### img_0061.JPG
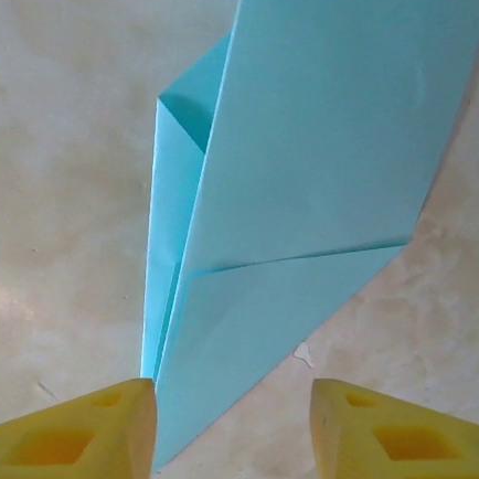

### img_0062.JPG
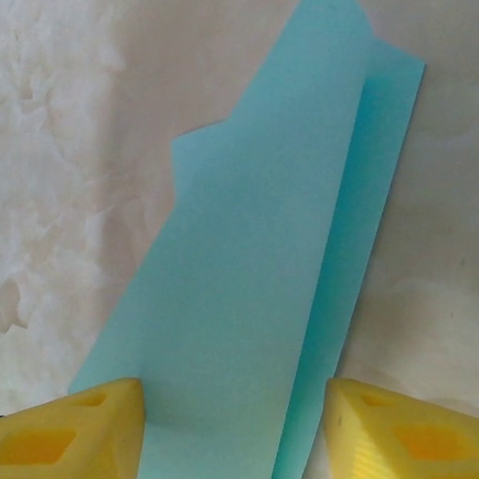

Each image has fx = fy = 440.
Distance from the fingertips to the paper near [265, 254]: three centimetres.
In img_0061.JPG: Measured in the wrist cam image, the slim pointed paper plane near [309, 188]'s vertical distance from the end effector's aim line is three centimetres up.
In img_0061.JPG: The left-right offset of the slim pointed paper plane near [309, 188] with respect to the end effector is two centimetres to the right.
